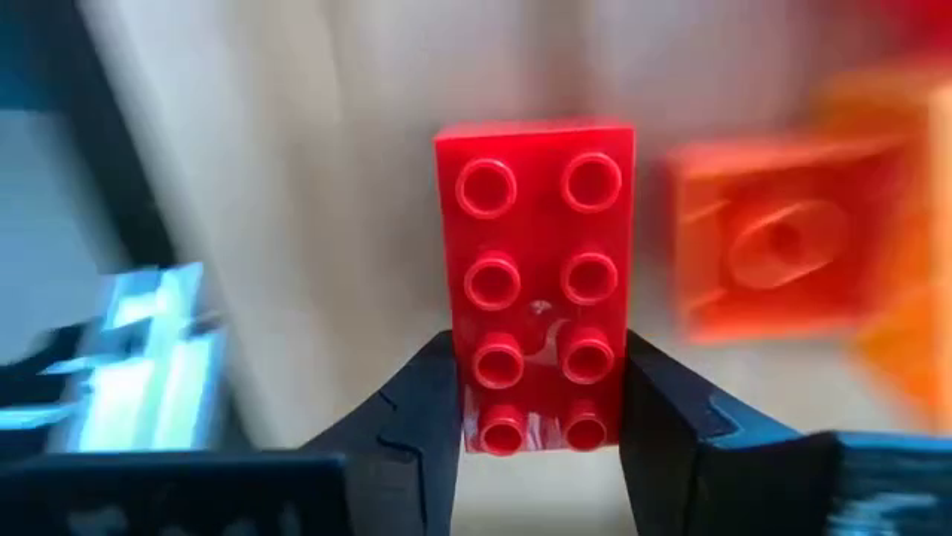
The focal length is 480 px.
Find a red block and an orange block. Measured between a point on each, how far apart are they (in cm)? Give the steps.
Red block: pixel (537, 188), depth ≈ 7.4 cm
Orange block: pixel (890, 99), depth ≈ 8.5 cm
Difference across the image ≈ 6.7 cm
Depth difference = 8.5 − 7.4 = 1.1 cm
Straight-line distance = √(difference across the image² + depth difference²) = √(6.7² + 1.1²) = 6.8 cm
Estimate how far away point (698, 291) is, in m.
0.100
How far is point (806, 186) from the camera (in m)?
0.092
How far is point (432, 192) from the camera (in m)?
0.103
